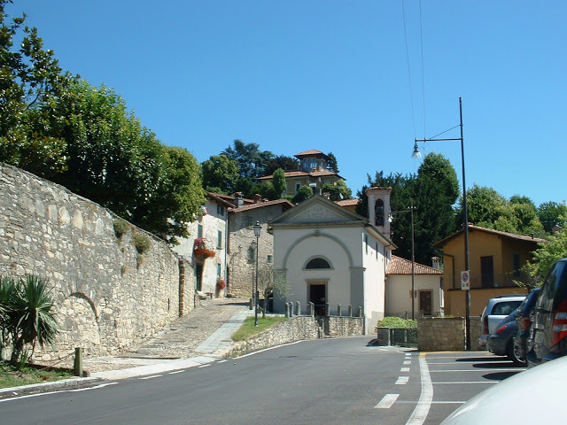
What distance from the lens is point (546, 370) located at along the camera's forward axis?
2547 millimetres

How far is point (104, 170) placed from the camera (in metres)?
27.0

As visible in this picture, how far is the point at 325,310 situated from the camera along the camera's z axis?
1580 inches

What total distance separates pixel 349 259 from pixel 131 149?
2118cm

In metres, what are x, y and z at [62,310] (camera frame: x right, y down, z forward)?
(-5.79, 2.56, 15.92)

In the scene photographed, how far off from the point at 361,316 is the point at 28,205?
32229 mm

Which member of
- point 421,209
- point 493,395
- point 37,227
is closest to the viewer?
point 493,395

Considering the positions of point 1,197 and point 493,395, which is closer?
point 493,395

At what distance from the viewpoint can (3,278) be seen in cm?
1302

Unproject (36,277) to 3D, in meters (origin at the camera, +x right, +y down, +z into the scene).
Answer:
(-5.24, 1.38, 12.91)

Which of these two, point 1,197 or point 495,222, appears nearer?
point 1,197

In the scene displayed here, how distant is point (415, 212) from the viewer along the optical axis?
2552 inches

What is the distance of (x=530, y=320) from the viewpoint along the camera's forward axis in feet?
29.7

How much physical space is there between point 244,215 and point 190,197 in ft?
76.4

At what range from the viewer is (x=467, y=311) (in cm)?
2258

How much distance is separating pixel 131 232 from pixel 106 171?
6750mm

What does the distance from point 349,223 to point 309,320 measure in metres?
10.6

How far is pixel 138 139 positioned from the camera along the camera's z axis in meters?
29.0

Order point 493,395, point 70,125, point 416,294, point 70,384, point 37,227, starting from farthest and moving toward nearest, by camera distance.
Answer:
1. point 416,294
2. point 70,125
3. point 37,227
4. point 70,384
5. point 493,395

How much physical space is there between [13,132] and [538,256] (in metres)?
28.0

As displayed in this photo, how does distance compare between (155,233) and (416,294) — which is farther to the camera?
(416,294)

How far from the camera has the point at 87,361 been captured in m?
16.4

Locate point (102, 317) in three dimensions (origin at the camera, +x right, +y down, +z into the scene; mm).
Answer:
(-5422, 3142, 18203)
